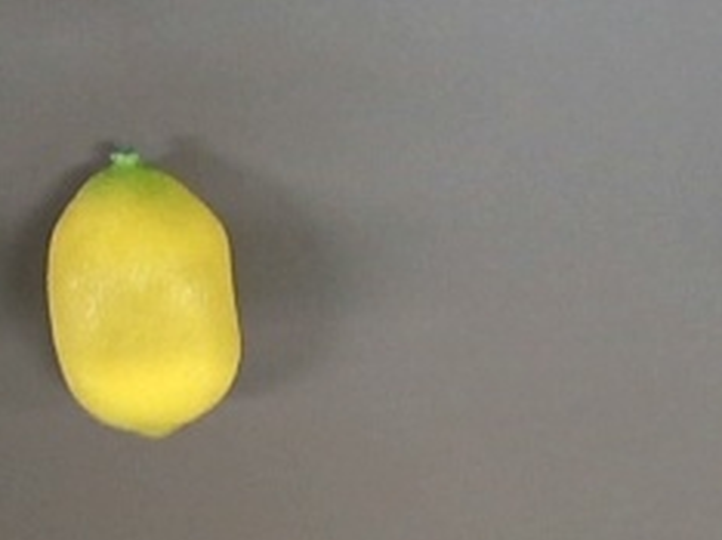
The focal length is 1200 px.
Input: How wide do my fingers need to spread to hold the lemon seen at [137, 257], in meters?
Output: 0.057
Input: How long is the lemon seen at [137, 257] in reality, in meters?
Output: 0.093
